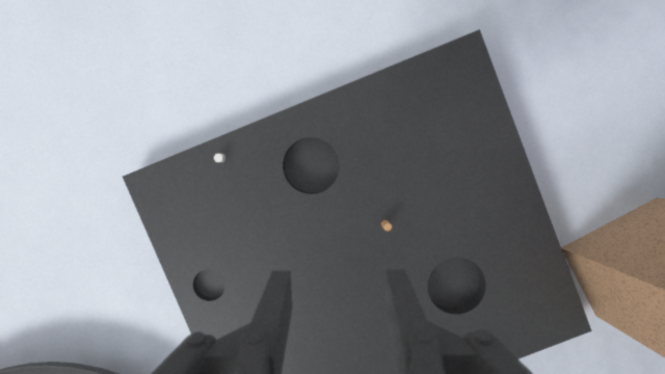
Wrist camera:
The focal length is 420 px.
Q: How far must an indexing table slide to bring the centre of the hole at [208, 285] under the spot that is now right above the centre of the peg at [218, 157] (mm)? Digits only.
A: 72
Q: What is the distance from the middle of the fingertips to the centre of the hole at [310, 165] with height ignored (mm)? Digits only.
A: 44
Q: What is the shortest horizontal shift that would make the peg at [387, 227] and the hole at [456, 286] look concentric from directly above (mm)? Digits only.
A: 54
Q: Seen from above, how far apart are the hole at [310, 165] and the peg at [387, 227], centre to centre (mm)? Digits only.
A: 52
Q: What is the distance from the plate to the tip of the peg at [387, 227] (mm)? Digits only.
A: 11
